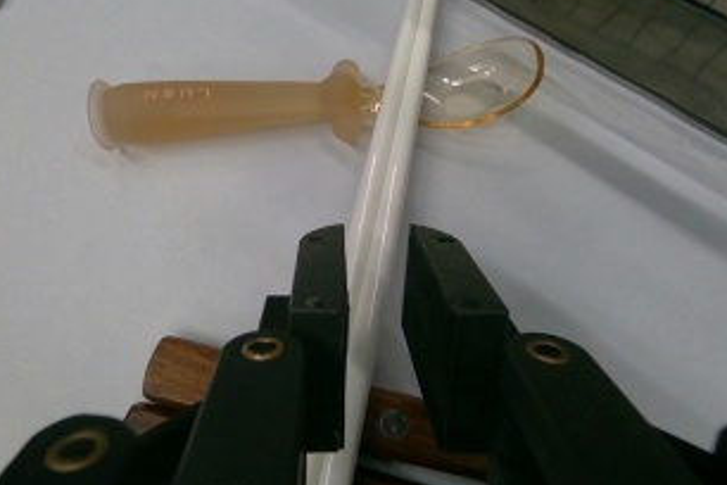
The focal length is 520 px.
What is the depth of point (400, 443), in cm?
11.3
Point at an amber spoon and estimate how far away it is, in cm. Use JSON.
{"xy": [295, 101], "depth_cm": 14.9}
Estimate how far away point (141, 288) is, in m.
0.14
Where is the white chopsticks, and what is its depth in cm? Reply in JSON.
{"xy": [390, 169], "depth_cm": 13.8}
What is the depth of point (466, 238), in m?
0.14
